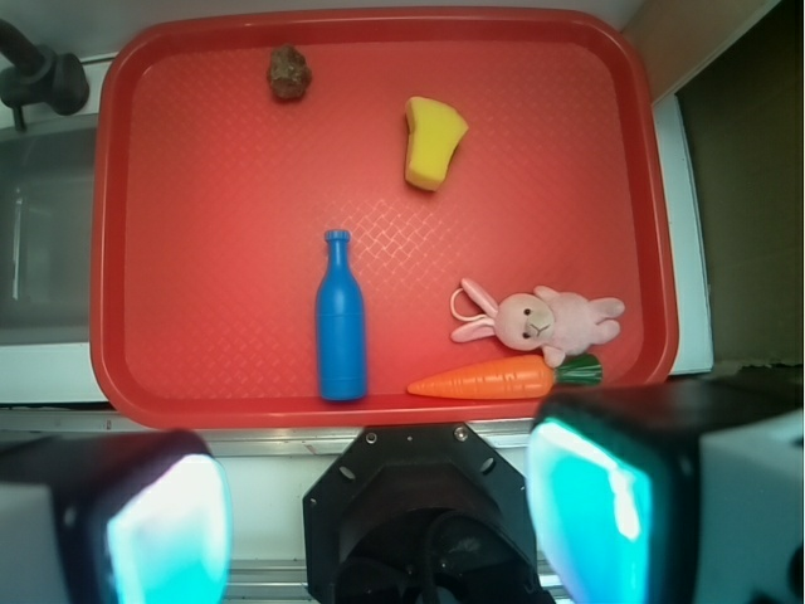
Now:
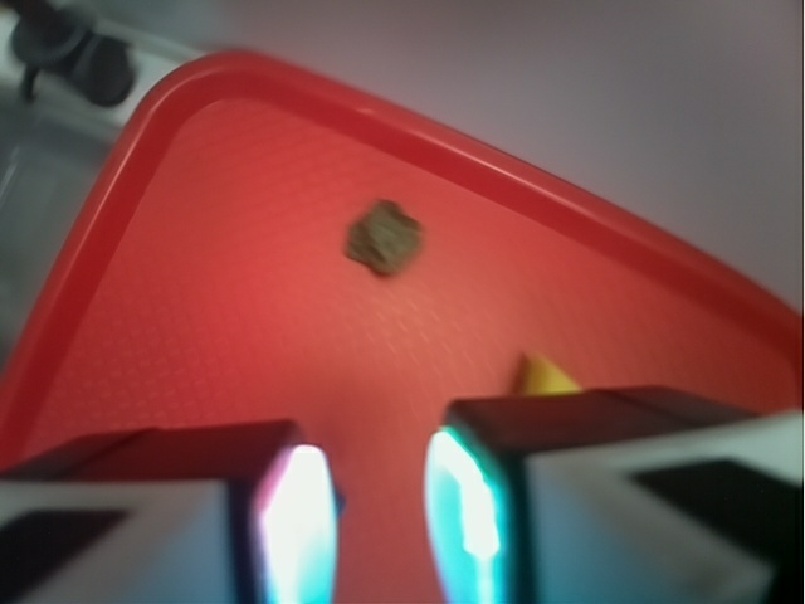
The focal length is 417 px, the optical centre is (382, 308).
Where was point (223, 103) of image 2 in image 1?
[156, 65]
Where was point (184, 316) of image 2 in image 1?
[190, 199]
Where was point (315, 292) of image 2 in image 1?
[266, 147]
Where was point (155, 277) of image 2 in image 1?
[160, 185]
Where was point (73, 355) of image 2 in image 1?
[128, 257]
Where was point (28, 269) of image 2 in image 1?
[70, 231]
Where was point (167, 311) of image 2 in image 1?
[178, 201]
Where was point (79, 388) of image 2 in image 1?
[141, 274]
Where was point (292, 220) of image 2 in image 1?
[232, 112]
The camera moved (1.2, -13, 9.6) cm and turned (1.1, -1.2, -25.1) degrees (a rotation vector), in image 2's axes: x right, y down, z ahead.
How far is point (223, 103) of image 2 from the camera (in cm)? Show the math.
Match in image 1: (156, 65)
Lens distortion: too large to triangulate
Estimated depth ≈ 22.2 cm
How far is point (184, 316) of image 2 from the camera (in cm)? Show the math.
Match in image 1: (190, 199)
Lens distortion: small
Without the rotation = (190, 199) rotated by (-1.1, 1.2, 25.1) degrees = (263, 140)
Shift in y = 140 - 316 = -176 px
Pixels from centre = 140 - 308 = -168 px
Depth = (focal length * move down - pixels from centre * move ahead) / shift = (417 * (-13) - (-168) * 9.6) / (-176) = (-5421 - (-1612.8)) / (-176) = -3808.2 / (-176) = 21.6 cm
